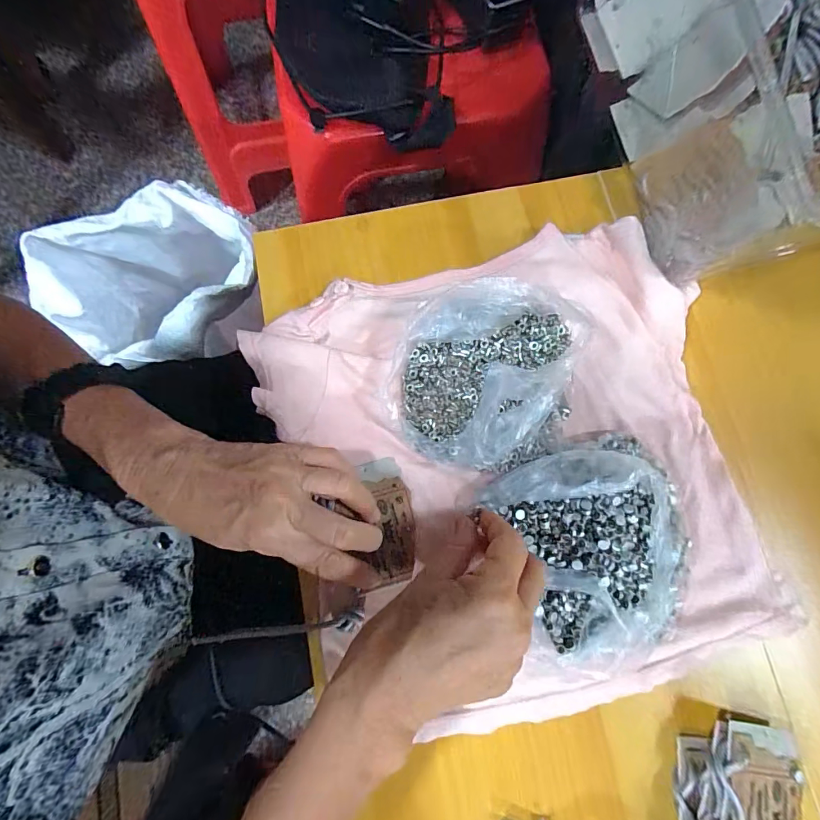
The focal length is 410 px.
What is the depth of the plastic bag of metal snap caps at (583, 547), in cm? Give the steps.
Edge pixels: (560, 445), (645, 650)
True size ≈ 14.4 cm
Apparent size = √((645 − 560)² + (650 − 445)²) = 222 px
Depth = focal length × true size ÷ apparent size = 410 × 14.4 ÷ 222 = 26.6 cm
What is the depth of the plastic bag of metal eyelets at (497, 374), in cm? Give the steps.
Edge pixels: (513, 279), (443, 464)
True size ≈ 14.2 cm
Apparent size = √((513 − 443)² + (464 − 279)²) = 198 px
Depth = focal length × true size ÷ apparent size = 410 × 14.2 ÷ 198 = 29.4 cm
